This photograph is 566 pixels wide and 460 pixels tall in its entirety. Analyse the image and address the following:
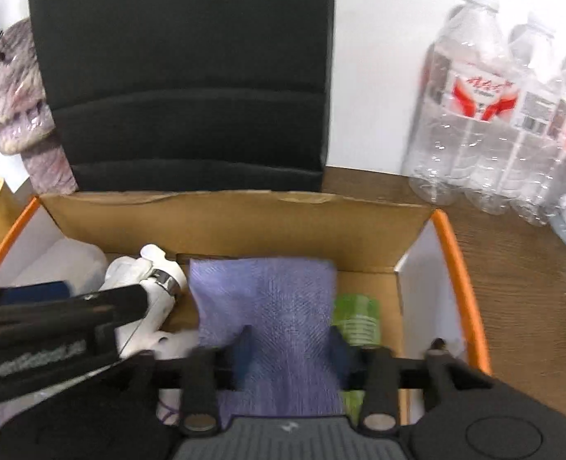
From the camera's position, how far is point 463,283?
135mm

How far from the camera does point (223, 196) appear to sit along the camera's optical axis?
19.1 centimetres

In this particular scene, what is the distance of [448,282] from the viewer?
14.8 cm

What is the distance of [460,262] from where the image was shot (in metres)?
0.145

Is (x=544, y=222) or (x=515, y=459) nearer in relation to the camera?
(x=515, y=459)

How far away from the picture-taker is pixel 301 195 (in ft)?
0.614

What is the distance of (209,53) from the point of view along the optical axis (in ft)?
0.547

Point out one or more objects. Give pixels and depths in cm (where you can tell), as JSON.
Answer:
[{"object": "purple cloth pouch", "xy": [266, 310]}, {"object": "green packet", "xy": [356, 314], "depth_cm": 17.5}]

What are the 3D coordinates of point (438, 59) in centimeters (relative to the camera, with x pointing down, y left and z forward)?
(-14.9, -12.9, 20.7)

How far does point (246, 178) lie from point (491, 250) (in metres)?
0.232

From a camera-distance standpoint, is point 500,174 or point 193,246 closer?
point 193,246

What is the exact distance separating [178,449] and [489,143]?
1.035ft

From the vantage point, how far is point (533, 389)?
0.480 ft

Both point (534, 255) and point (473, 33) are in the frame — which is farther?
point (534, 255)

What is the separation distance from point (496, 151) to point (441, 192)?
79mm

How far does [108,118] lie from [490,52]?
319mm

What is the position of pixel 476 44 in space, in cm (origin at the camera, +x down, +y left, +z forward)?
(-15.8, -15.5, 18.0)

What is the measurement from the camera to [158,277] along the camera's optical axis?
191 millimetres
